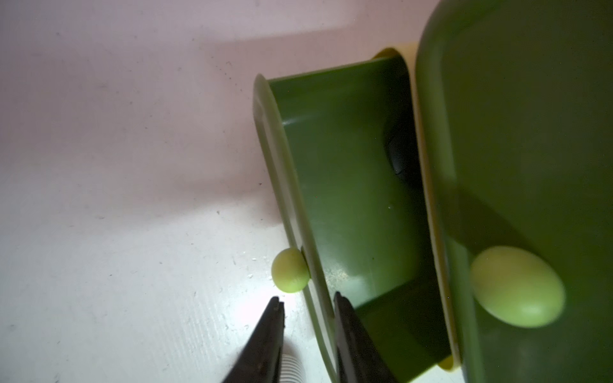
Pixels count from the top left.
Q1. Quick one: pixel (165, 351) or pixel (56, 33), which is farther out from the camera? Tell me briefly.
A1. Between pixel (56, 33) and pixel (165, 351), the greater distance from the camera belongs to pixel (165, 351).

Q2. Which object has the greater depth, pixel (179, 15) or pixel (310, 37)? Tell me briefly.
A2. Given pixel (179, 15) and pixel (310, 37), the farther one from the lens is pixel (310, 37).

Q3. Length of the straight line joining pixel (157, 95) and pixel (56, 33)? Tell me briefly.
A3. As the crow flies, pixel (157, 95) to pixel (56, 33) is 2.3 inches.

Q4. Could you estimate how far pixel (157, 95) is from the camera? Tell me briefly.
A4. The distance between the lens and pixel (157, 95) is 5.5 inches.

Q5. Could you estimate how far pixel (115, 323) is from the camera? Tell me briefly.
A5. From the viewpoint of this photo, pixel (115, 323) is 5.7 inches away.

Q6. In this image, is pixel (87, 260) over 11 inches away from the camera? Yes or no?
A6. no

